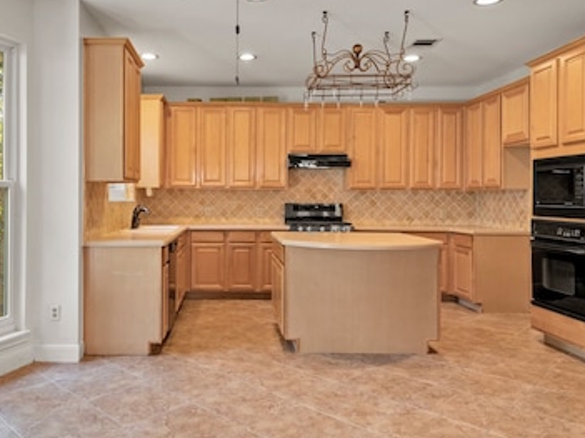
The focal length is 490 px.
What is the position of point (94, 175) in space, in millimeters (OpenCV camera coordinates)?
(-1491, -325, 3476)

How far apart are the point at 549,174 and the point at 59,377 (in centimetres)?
398

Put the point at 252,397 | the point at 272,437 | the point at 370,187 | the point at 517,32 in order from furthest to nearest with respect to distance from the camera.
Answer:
1. the point at 370,187
2. the point at 517,32
3. the point at 252,397
4. the point at 272,437

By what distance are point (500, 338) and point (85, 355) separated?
3437 mm

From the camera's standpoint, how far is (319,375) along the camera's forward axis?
3.42 meters

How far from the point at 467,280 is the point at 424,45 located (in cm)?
252

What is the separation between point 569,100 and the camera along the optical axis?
3.98 metres

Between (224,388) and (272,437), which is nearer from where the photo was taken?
(272,437)

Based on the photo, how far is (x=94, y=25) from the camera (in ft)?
11.7

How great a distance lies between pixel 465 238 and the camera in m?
5.65

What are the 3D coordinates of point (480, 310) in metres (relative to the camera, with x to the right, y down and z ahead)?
(1.91, 0.93, 5.56)

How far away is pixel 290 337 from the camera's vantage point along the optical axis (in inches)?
150

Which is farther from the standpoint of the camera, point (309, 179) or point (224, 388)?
point (309, 179)

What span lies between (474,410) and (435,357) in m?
0.94

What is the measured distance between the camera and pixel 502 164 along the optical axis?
5.53m

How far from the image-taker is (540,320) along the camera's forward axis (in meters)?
4.43

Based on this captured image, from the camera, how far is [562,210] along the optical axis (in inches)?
162

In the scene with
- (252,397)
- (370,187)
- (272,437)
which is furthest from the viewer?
(370,187)

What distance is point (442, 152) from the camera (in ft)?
20.2

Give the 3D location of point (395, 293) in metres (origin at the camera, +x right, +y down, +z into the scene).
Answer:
(0.74, 0.55, 3.86)

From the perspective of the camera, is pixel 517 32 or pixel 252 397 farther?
pixel 517 32

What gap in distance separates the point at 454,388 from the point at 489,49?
3.17m

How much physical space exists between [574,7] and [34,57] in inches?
154
